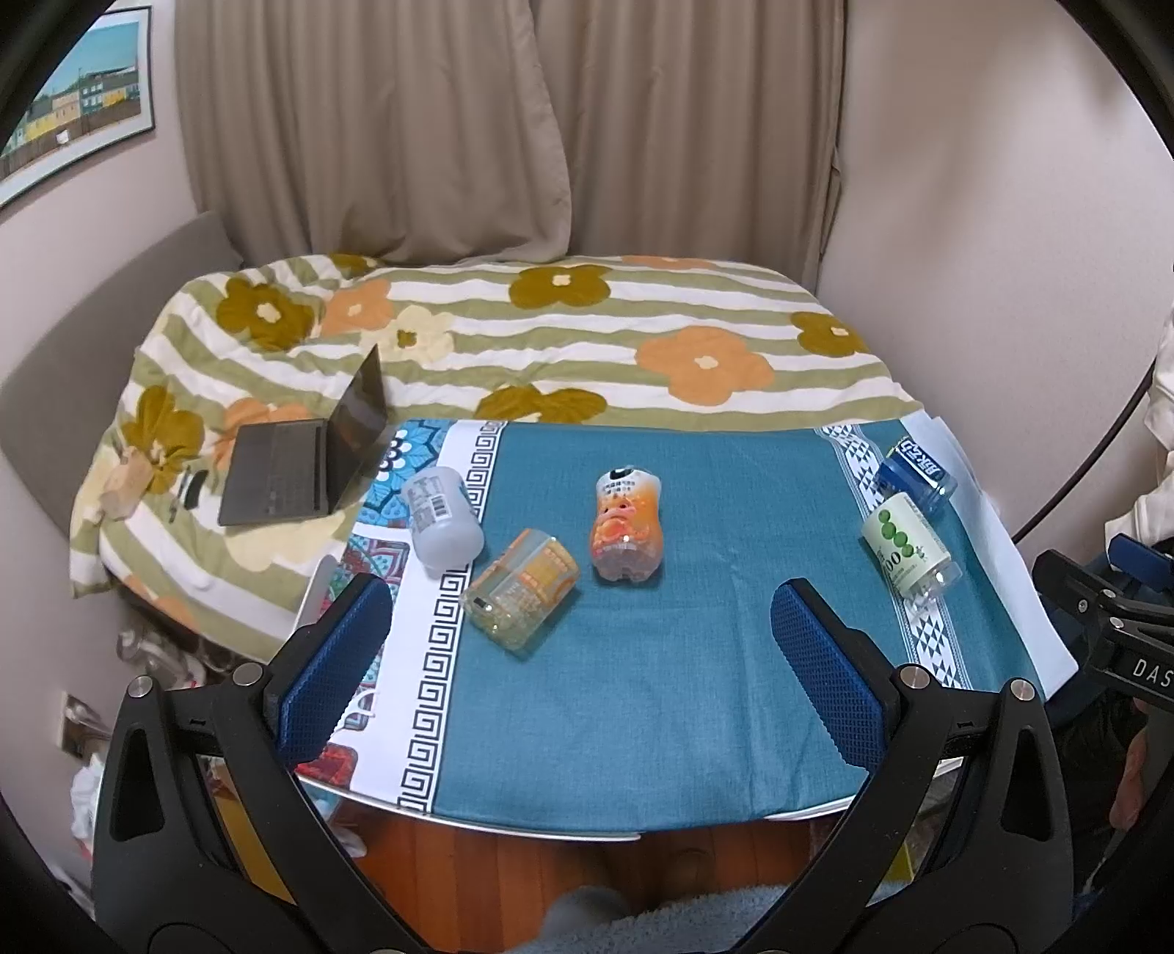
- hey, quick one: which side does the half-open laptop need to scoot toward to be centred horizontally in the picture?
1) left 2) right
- 2) right
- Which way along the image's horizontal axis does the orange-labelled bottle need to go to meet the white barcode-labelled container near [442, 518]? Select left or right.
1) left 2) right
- 1) left
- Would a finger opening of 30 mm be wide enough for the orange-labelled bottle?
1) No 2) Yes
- 1) No
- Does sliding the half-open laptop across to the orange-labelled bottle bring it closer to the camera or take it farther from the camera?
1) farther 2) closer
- 2) closer
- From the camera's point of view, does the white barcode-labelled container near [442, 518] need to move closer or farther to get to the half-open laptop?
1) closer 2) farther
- 2) farther
